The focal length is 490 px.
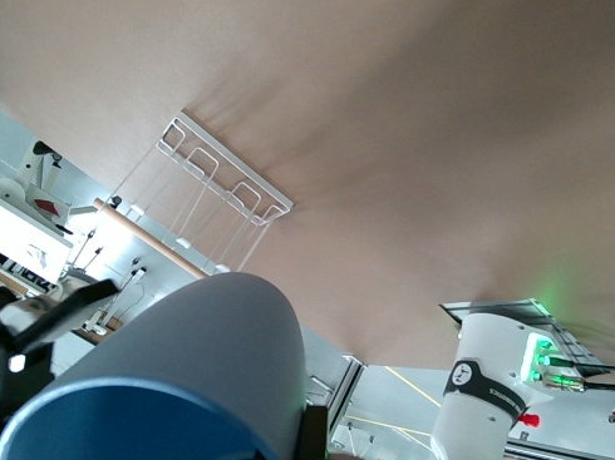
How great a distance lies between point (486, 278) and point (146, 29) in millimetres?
587

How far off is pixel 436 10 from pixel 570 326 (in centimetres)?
54.2

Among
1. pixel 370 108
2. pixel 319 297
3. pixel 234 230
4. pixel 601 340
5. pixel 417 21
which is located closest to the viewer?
pixel 417 21

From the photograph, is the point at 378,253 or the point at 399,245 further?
the point at 378,253

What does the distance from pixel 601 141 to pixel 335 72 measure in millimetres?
276

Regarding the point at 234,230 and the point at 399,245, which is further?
the point at 234,230

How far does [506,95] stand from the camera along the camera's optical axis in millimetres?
453

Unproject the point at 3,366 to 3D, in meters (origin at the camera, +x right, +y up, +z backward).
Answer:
(-0.210, -0.095, -0.340)

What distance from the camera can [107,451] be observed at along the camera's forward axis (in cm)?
16.0

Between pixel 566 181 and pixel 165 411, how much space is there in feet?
1.547

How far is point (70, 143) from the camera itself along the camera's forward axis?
1.085 meters

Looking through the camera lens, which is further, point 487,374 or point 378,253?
point 378,253

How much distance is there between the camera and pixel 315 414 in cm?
14.8

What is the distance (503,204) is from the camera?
57.5 cm

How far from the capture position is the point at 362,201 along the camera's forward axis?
72.1 centimetres

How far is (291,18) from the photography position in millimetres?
506

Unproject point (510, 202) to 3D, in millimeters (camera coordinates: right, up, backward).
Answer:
(241, 33, -566)

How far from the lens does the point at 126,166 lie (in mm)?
1042

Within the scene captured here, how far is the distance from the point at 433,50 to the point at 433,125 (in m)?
0.094

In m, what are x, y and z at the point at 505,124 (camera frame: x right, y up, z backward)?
(0.197, 0.105, -0.480)

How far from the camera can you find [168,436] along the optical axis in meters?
0.178

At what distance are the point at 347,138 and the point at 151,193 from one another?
24.47 inches

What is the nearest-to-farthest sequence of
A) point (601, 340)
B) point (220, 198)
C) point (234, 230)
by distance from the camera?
point (601, 340) → point (220, 198) → point (234, 230)
